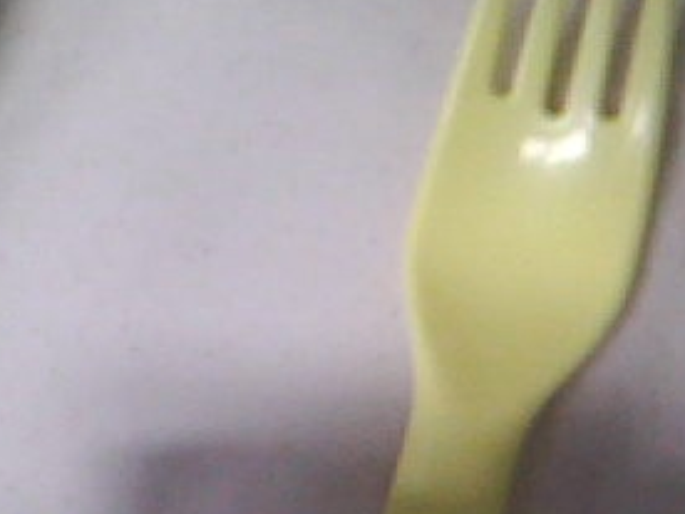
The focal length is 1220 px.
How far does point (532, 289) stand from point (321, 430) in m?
0.032

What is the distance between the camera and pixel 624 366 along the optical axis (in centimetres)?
13.9

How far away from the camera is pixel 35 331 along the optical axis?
0.153m

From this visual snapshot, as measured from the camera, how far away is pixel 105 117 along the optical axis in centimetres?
15.3

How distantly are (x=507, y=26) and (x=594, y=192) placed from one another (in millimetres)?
22

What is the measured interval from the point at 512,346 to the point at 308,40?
0.044 meters

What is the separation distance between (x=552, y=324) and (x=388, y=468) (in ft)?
0.090

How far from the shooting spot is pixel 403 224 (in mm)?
144

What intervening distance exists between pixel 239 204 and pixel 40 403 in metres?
0.036

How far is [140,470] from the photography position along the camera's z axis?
0.493 ft

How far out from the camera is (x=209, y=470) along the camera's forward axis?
14.9 centimetres

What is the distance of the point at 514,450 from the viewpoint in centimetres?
13.5

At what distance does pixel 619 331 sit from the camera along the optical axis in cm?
13.9

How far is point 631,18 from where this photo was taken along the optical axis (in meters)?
0.138

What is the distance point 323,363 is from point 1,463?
4.3 cm

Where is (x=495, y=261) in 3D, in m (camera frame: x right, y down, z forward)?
(0.017, 0.001, 0.135)

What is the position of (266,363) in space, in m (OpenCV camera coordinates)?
(-0.009, 0.013, 0.147)

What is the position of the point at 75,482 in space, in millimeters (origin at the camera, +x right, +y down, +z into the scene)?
(-33, 28, 152)
